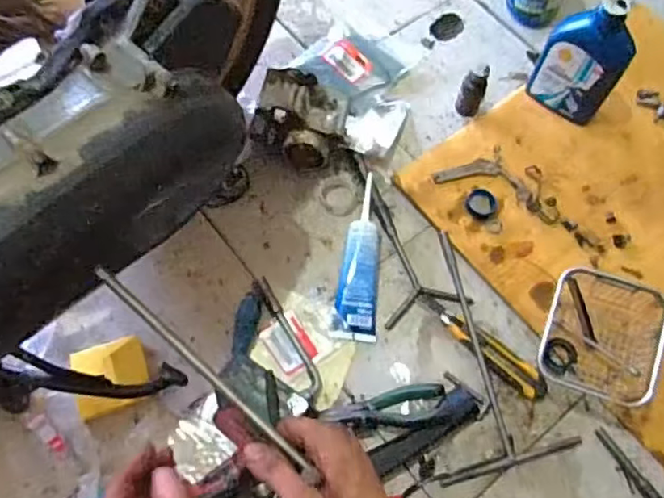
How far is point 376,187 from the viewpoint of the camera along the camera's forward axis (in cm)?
87.5

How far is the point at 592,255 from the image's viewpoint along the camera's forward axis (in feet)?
2.753

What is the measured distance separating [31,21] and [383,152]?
471 mm

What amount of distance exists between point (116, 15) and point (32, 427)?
1.640 ft

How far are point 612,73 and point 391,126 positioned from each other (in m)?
0.321

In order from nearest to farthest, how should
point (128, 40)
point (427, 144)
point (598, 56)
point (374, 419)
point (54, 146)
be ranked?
point (54, 146) < point (128, 40) < point (374, 419) < point (598, 56) < point (427, 144)

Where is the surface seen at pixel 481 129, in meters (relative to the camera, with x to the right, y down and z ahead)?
(0.235, -0.187, 0.930)

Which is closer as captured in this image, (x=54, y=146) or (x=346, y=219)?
(x=54, y=146)

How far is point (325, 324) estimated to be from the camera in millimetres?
783

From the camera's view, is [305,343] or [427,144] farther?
[427,144]

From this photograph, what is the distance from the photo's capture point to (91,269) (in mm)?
517

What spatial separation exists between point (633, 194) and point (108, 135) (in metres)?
0.754

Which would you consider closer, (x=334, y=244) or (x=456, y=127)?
(x=334, y=244)

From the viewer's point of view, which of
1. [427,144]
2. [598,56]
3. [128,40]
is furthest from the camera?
[427,144]

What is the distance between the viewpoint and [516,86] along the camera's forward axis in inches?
38.26

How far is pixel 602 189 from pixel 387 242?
342 mm

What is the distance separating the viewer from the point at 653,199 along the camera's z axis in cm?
89.3

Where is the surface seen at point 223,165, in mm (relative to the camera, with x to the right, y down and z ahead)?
(-114, -87, 624)

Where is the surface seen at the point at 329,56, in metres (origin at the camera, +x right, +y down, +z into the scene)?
(-0.003, -0.308, 0.954)

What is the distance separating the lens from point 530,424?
2.461 ft

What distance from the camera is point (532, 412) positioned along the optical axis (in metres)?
0.756

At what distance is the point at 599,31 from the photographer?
807 millimetres

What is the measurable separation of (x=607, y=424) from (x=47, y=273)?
67.3 centimetres
